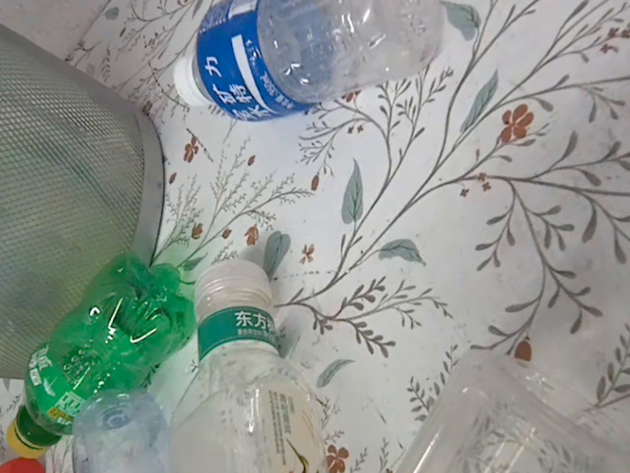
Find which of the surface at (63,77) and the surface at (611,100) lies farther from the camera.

The surface at (63,77).

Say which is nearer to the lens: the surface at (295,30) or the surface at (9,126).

The surface at (295,30).

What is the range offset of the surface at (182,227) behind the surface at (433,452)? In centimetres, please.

Approximately 24.3 cm.

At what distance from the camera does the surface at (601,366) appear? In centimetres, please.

Approximately 22.5 cm.

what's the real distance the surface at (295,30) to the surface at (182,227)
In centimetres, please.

Approximately 17.2 cm.

